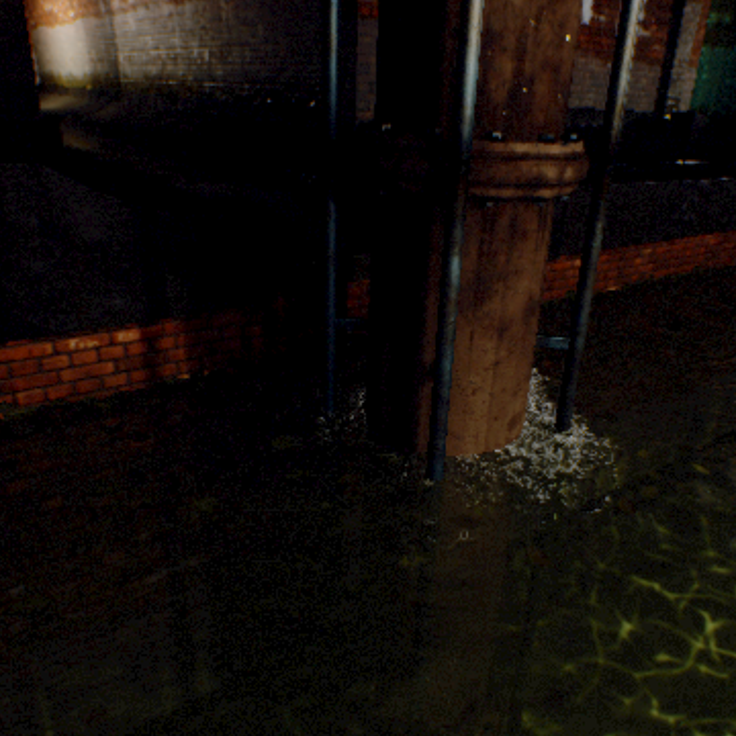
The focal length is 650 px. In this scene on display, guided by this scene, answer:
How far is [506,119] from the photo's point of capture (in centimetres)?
309

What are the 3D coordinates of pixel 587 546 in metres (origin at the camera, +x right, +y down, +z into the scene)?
(2.89, 2.34, 8.35)

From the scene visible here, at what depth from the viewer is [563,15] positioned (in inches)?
120

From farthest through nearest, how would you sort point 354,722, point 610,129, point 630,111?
point 630,111
point 354,722
point 610,129

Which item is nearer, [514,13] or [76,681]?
[514,13]

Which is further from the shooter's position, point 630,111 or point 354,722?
point 630,111

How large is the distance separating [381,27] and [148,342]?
249 centimetres

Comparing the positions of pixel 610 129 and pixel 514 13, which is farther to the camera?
pixel 610 129

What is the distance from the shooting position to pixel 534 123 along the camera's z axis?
3152 millimetres

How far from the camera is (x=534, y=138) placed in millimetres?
3182

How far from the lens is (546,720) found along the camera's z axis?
21.2ft

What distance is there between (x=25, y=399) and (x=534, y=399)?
506 centimetres

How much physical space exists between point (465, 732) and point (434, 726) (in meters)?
0.31

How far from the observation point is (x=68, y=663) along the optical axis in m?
4.97

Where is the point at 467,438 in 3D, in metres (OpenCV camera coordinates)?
(0.58, 0.41, 3.74)

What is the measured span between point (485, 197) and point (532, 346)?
3.54 feet

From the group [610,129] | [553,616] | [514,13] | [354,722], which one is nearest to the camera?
[514,13]

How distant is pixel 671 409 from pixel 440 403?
725 centimetres

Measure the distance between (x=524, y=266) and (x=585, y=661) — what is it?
5528mm

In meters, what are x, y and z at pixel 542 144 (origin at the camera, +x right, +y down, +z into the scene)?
(0.84, -1.07, 3.10)

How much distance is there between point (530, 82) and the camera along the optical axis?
3.07 meters

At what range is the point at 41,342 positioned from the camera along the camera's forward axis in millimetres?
4125

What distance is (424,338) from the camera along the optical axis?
3552 mm
